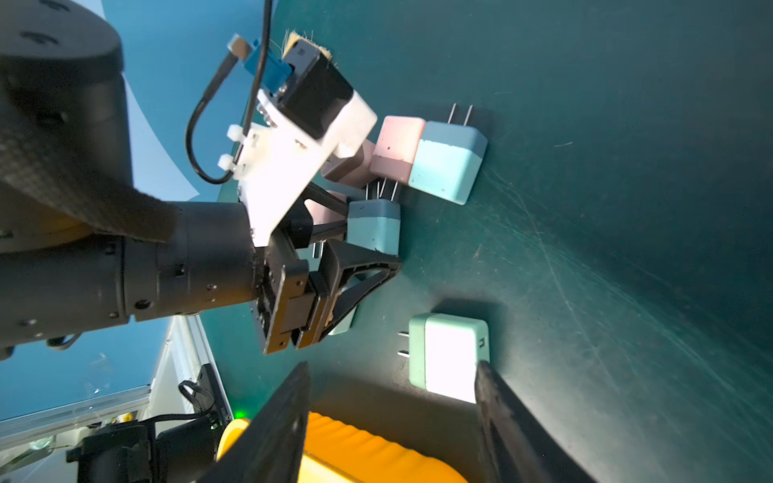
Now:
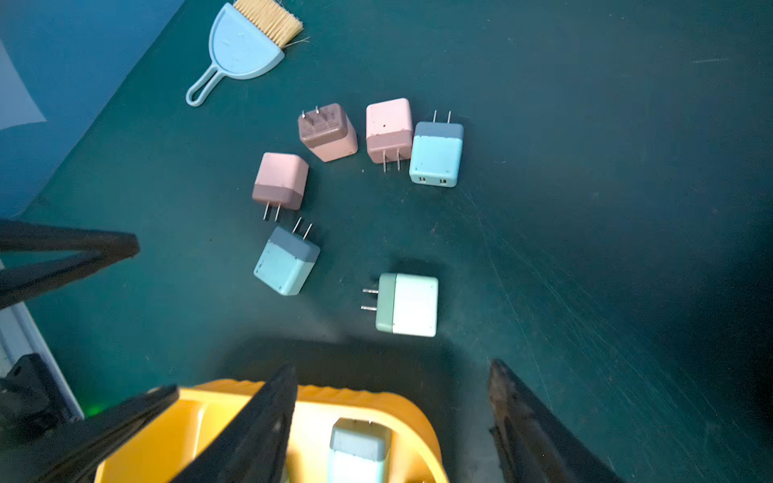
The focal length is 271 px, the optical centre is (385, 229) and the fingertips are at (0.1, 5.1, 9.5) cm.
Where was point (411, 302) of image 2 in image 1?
[447, 355]
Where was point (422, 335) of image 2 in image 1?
[462, 399]
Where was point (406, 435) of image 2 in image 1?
out of view
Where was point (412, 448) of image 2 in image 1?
out of view
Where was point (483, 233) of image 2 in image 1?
[545, 253]
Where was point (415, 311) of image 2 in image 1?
[453, 368]
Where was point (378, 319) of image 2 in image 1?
[411, 374]
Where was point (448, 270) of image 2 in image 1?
[500, 308]
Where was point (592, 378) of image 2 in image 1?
out of view
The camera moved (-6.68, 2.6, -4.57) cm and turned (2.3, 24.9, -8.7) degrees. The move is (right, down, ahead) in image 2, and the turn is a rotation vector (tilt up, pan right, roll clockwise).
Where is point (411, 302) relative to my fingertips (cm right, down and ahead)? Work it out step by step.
Same point in image 1: (447, 355)
Lens distortion: small
Corrected for the turn = (447, 355) rotated by (-2.3, -24.9, 8.7) degrees = (306, 369)
Parallax in x = 306 - 411 = -105 px
Pixels from centre = 306 - 385 = -79 px
Depth = (focal length × move right - pixels from centre × move ahead) / parallax = (271 × (-6.68) - (-79) × (-4.57)) / (-105) = (-1810.28 - 361.03) / (-105) = -2171.31 / (-105) = 20.7 cm
Right of the camera ≈ 2.0 cm
Down from the camera ≈ 5.2 cm
Offset = (right, down, depth) - fingertips = (2.0, 5.2, 20.7) - (0.1, 5.1, 9.5) = (1.9, 0.1, 11.2) cm
Between the fingers? no
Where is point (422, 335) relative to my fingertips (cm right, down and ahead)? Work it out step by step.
Same point in image 1: (462, 399)
Lens distortion: small
Corrected for the turn = (462, 399) rotated by (-2.3, -24.9, 8.7) degrees = (315, 414)
Parallax in x = 315 - 422 = -107 px
Pixels from centre = 315 - 385 = -70 px
Depth = (focal length × move right - pixels from centre × move ahead) / parallax = (271 × (-6.68) - (-70) × (-4.57)) / (-107) = (-1810.28 - 319.9) / (-107) = -2130.18 / (-107) = 19.9 cm
Right of the camera ≈ 2.7 cm
Down from the camera ≈ 7.2 cm
Offset = (right, down, depth) - fingertips = (2.7, 7.2, 19.9) - (0.1, 5.1, 9.5) = (2.6, 2.1, 10.4) cm
Between the fingers? no
